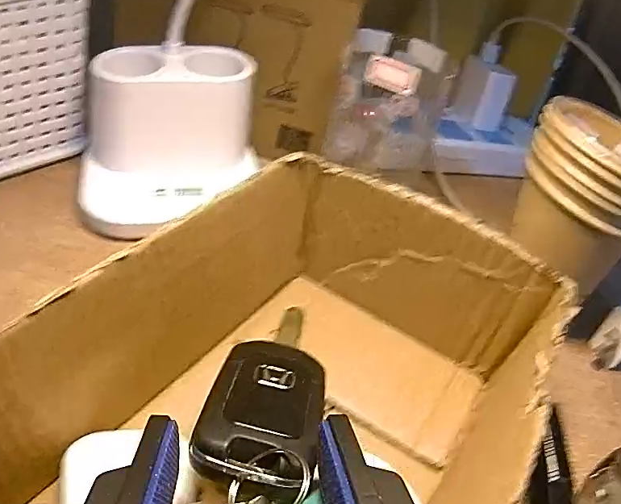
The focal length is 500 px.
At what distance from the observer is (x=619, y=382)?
0.241 meters

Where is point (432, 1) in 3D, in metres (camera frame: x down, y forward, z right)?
(-0.187, 0.331, 0.095)

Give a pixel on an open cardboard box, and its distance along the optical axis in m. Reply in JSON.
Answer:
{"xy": [110, 351], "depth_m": 0.147}

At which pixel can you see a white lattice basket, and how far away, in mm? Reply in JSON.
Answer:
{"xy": [5, 77], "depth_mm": 225}

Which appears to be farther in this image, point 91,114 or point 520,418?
point 91,114

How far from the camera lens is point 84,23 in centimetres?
24.4

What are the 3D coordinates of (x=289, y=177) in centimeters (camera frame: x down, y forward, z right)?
(-3.1, 20.5, -0.8)

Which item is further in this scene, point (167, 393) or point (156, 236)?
point (167, 393)

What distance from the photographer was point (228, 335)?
0.682ft

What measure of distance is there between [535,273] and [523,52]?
0.906ft

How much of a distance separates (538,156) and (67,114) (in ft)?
0.861

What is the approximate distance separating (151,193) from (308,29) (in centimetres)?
13.3

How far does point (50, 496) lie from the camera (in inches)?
5.37

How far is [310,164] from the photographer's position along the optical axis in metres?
0.210

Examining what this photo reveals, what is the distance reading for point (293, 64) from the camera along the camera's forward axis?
290 mm

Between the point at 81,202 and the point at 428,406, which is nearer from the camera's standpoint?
the point at 428,406

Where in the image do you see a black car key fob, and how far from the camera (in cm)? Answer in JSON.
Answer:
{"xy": [259, 408], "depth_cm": 13.4}

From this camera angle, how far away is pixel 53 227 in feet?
0.790

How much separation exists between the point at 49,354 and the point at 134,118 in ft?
0.524

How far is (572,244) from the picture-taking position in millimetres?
212
